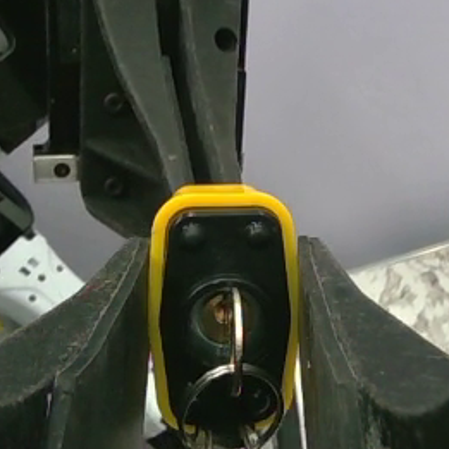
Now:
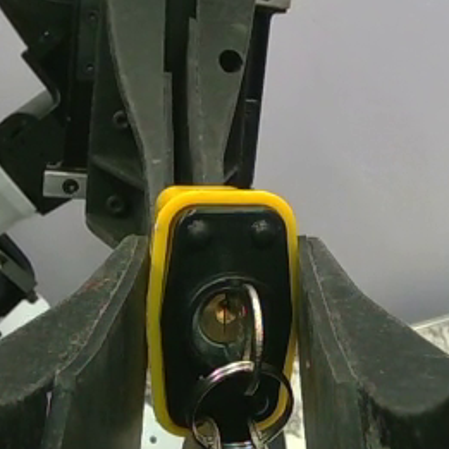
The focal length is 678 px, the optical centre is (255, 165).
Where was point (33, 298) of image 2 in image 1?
[30, 234]
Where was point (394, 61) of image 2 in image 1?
out of view
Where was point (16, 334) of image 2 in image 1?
on the gripper
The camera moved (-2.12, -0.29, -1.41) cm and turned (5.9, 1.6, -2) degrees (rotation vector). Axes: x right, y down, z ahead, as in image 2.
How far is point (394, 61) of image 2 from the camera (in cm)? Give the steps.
In image 1: out of view, so can't triangulate
Depth by eye ≈ 72.4 cm
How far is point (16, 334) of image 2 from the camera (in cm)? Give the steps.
In image 1: it moves with the camera, so can't triangulate
Depth by eye ≈ 9.3 cm
